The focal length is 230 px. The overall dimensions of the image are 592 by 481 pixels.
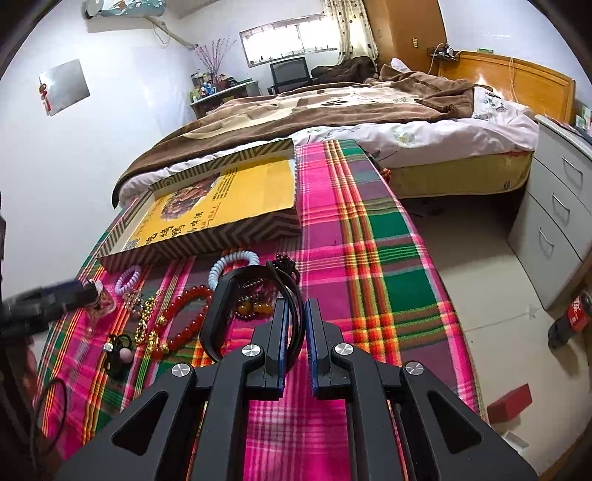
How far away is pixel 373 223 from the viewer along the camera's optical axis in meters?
0.220

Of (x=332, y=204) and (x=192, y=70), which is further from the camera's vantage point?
(x=192, y=70)

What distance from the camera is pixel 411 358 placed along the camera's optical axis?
0.122m

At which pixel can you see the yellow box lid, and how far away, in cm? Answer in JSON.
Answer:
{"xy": [259, 185], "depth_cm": 33.1}

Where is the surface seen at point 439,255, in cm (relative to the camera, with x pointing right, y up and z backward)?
(55.3, -2.8, -73.9)

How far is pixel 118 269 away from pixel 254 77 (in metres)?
2.883

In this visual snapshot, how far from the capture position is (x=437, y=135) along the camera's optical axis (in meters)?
0.527

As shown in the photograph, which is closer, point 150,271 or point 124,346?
point 124,346

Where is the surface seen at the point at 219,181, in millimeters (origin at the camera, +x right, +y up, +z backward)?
(-135, 121, -385)

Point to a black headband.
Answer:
(237, 300)

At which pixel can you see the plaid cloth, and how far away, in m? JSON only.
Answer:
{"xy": [370, 237], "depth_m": 0.208}

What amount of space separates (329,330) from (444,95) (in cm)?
125.7

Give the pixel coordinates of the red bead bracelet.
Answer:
(185, 315)

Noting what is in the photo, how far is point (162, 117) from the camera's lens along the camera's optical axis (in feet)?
5.501

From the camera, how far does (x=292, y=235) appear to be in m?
0.234

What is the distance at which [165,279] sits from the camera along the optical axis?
236mm

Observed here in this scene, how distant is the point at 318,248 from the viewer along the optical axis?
8.47 inches

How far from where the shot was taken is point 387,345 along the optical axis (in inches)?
5.29

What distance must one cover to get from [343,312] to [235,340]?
0.086 meters

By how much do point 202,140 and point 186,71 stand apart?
2.185 m

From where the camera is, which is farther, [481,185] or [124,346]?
[481,185]
